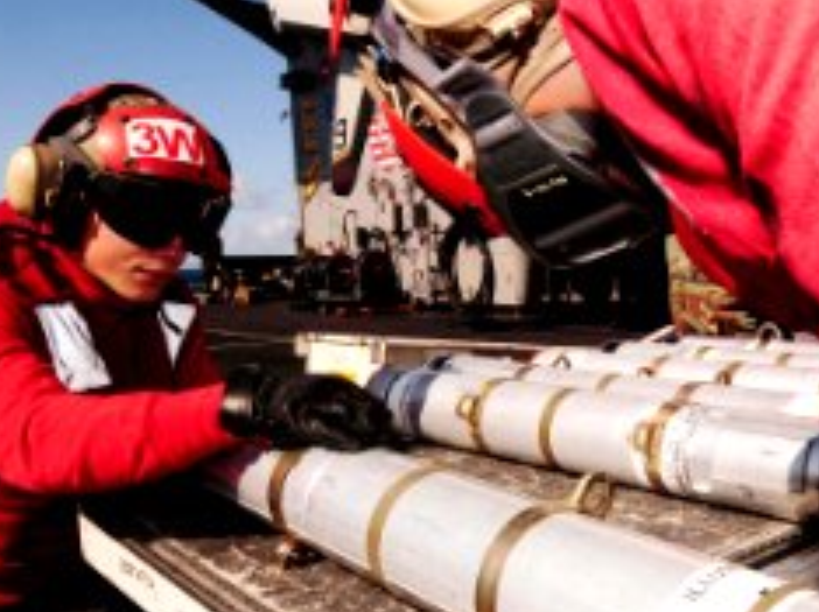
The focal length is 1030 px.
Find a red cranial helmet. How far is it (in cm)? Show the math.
Location: (120, 159)
Endpoints: (12, 155), (232, 173)
Span in the image = √((232 − 12)² + (173 − 155)²) = 221 px
True span ≈ 26.6 cm
Distance from the camera = focal length × true span / span in the image = 1030 × 26.6 / 221 = 124.0 cm
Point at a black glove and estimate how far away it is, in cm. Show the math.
Location: (302, 410)
Endpoints: (225, 396), (390, 424)
Span in the image = √((390 − 225)² + (424 − 396)²) = 167 px
True span ≈ 17.9 cm
Distance from the camera = focal length × true span / span in the image = 1030 × 17.9 / 167 = 110.4 cm
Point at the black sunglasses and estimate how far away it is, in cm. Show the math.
Location: (159, 211)
Endpoints: (92, 197), (222, 225)
Span in the image = √((222 − 92)² + (225 − 197)²) = 133 px
True span ≈ 16.3 cm
Distance from the camera = focal length × true span / span in the image = 1030 × 16.3 / 133 = 126.2 cm
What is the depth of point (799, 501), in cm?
103.2
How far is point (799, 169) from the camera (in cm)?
43.1
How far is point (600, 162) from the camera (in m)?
0.62
